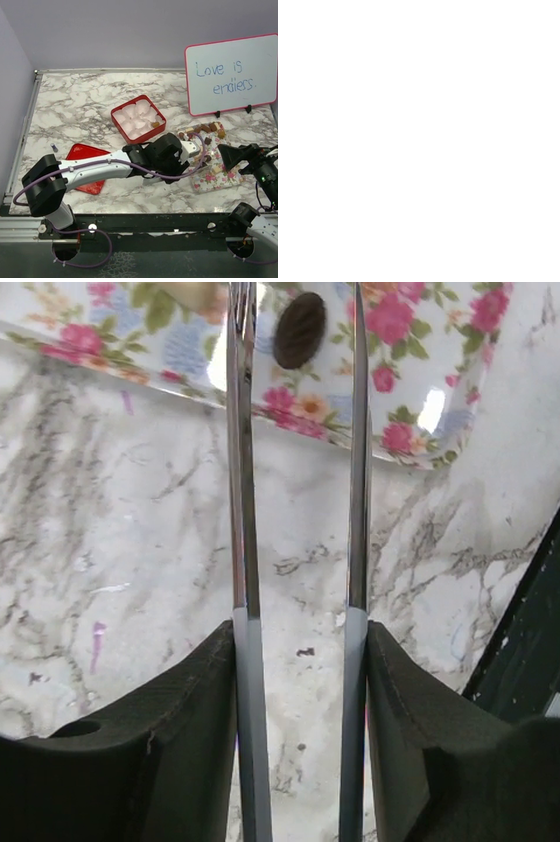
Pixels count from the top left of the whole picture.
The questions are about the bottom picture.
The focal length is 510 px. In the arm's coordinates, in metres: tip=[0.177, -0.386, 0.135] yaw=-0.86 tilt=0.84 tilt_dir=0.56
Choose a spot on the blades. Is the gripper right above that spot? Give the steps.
Blades: at (240, 516)
Spot straight below the gripper: (275, 593)
Offset right in the picture: about -0.018 m
Offset up in the picture: about 0.034 m
Picture right, in the arm's axes = (cos(yaw), sin(yaw)) = (cos(-0.86), sin(-0.86)) = (0.652, -0.758)
Picture up, in the arm's axes = (-sin(yaw), cos(yaw)) = (0.758, 0.652)
Move = offset right * picture right + offset up * picture up = -0.018 * (0.652, -0.758) + 0.034 * (0.758, 0.652) = (0.014, 0.036) m
Target = tip + move = (0.177, -0.386) + (0.014, 0.036) = (0.191, -0.350) m
Length of the move = sqrt(0.014^2 + 0.036^2) = 0.039 m
Lined up (within 0.02 m)? 0.039 >= 0.02, so no
